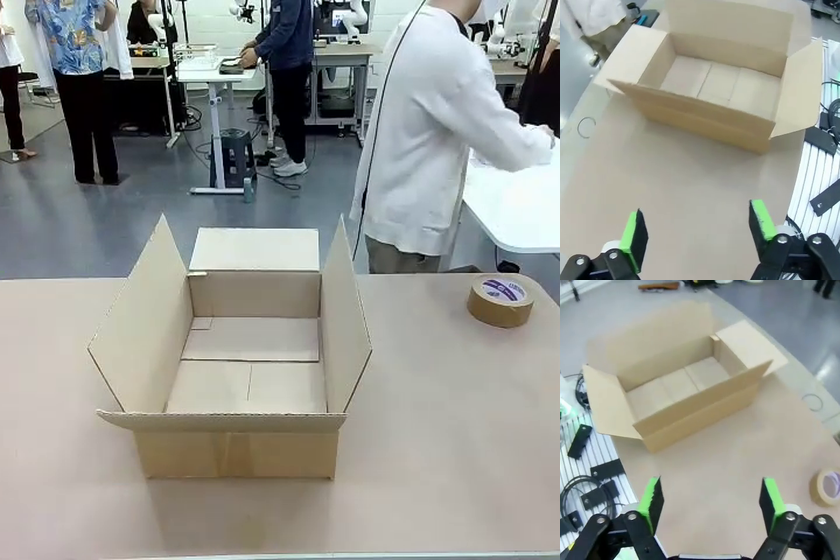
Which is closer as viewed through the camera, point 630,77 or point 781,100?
point 781,100

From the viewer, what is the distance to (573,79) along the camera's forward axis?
203.0 centimetres

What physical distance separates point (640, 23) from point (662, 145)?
4.526 feet

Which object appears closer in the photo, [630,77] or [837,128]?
[630,77]

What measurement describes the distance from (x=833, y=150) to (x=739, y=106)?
1.209 ft

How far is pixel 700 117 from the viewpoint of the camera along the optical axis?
48.0 cm

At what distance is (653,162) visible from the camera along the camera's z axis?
0.59m

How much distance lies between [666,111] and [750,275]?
0.43 metres

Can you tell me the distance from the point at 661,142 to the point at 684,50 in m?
0.31

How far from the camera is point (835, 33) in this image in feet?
6.19

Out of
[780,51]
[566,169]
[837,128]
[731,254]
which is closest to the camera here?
[731,254]

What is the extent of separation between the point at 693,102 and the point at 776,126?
0.20 metres

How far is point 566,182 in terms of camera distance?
61.52 inches

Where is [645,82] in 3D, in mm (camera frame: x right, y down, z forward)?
(-149, -161, 603)

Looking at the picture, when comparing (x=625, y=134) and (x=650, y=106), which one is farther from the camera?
(x=625, y=134)

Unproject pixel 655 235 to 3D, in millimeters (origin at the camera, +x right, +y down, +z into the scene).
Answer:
(-105, 236, 521)

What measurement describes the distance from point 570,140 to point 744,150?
1659mm

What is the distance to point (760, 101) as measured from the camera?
626 mm

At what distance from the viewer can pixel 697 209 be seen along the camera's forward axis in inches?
21.04

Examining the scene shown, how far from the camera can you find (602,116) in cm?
67.3

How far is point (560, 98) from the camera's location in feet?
6.42

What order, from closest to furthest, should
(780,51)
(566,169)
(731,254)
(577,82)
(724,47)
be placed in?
(731,254), (780,51), (724,47), (566,169), (577,82)

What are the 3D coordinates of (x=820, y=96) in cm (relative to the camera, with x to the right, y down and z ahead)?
(22.8, -8.2, 38.5)
